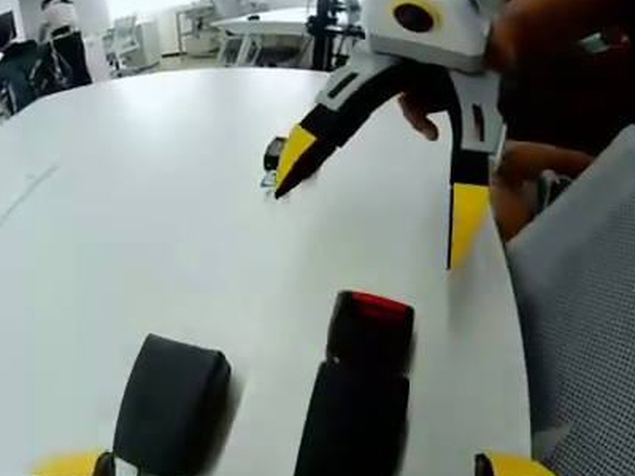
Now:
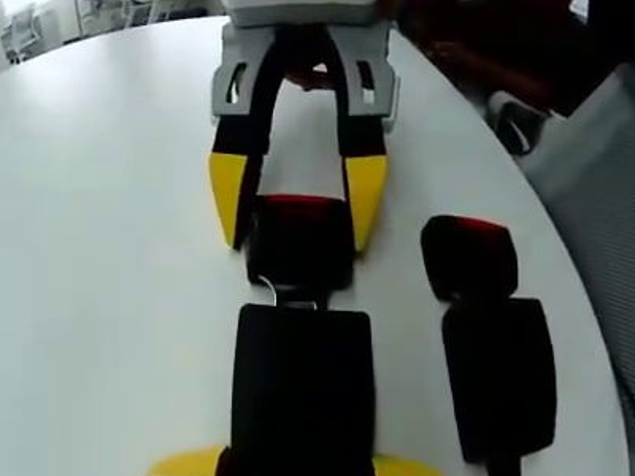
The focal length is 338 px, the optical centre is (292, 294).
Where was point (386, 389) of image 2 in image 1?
[256, 407]
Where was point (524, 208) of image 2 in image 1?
[488, 285]
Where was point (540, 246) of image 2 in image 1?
[488, 324]
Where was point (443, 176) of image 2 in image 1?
[404, 247]
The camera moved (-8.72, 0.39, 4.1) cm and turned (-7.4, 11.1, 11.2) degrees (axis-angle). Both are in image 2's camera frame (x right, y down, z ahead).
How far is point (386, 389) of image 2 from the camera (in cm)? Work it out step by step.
In image 1: (256, 407)
Lens distortion: small
With the camera's turn undone = (256, 407) rotated by (7.4, -11.1, -11.2) degrees = (209, 374)
Parallax in x = 209 - 386 = -177 px
Pixels from centre = 209 - 292 = -83 px
Depth = (focal length * move right - pixels from centre * move ahead) / parallax = (338 * (-8.72) - (-83) * 4.1) / (-177) = (-2947.36 - (-340.3)) / (-177) = -2607.06 / (-177) = 14.7 cm
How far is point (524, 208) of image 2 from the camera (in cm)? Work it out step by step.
In image 1: (488, 285)
Lens distortion: too large to triangulate
Depth ≈ 22.2 cm
